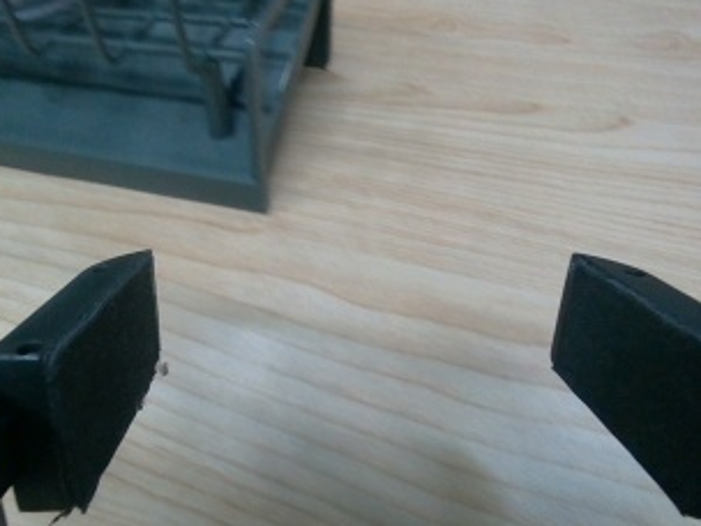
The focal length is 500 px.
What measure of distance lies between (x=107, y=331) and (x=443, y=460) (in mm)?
85

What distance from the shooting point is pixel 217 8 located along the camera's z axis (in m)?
0.183

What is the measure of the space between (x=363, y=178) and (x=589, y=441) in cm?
10.5

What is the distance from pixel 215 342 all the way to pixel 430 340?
0.060 metres

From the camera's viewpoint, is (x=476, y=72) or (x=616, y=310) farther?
(x=476, y=72)

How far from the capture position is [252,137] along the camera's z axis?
0.498 feet

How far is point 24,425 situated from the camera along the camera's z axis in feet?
0.196

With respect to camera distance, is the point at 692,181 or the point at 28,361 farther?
the point at 692,181

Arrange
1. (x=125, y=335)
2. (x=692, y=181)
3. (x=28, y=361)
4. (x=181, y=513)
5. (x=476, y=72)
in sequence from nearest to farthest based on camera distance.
(x=28, y=361)
(x=125, y=335)
(x=181, y=513)
(x=692, y=181)
(x=476, y=72)

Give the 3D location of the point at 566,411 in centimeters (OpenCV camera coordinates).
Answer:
(5.4, 3.7, 13.1)

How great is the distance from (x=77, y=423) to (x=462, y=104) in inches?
7.39

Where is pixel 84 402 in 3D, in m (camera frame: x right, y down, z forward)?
(-0.037, 0.019, 0.066)

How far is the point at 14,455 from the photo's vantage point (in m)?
0.060

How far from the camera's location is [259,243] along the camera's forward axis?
161 mm

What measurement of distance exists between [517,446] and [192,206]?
12.3 centimetres

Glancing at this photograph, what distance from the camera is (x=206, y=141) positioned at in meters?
0.166

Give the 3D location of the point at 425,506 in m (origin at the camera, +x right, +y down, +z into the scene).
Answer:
(0.017, 0.055, 0.116)

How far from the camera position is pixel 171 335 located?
139 millimetres

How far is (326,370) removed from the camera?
0.135 m

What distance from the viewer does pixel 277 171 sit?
181mm

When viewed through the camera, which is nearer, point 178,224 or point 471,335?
point 471,335

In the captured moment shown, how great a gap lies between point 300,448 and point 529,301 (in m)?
0.078

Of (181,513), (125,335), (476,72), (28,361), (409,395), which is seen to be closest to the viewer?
(28,361)
